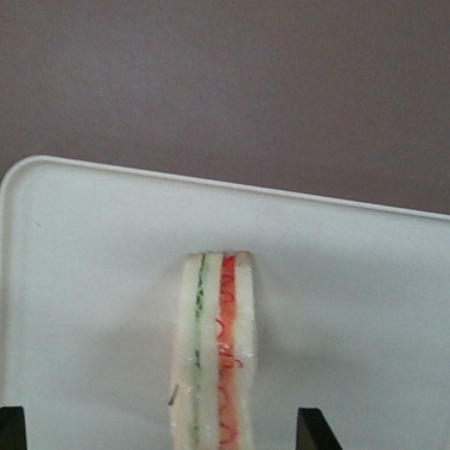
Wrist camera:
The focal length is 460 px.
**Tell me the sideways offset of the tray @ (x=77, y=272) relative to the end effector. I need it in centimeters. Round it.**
Left by 8 cm

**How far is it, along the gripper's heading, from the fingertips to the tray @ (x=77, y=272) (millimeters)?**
About 194 mm

